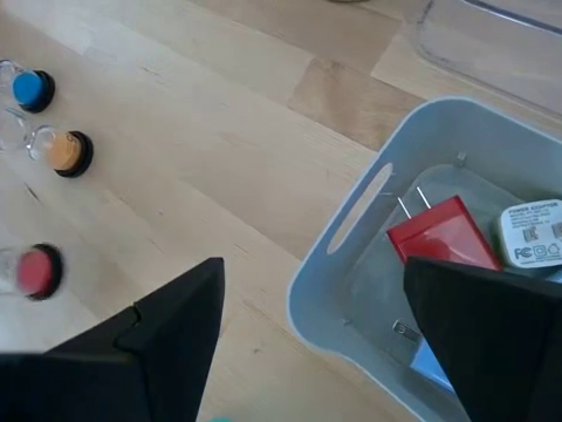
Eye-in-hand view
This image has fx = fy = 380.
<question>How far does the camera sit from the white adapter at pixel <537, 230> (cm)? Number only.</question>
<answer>18.6</answer>
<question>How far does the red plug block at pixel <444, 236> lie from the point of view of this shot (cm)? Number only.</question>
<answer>21.2</answer>
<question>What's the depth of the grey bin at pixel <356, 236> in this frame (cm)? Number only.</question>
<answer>22.6</answer>
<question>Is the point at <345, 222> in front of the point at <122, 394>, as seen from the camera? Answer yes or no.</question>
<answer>No.</answer>
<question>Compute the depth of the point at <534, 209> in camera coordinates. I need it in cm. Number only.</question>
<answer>18.8</answer>
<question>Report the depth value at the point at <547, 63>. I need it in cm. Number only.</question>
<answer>23.6</answer>
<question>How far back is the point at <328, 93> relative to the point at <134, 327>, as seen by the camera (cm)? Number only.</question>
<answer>22.2</answer>
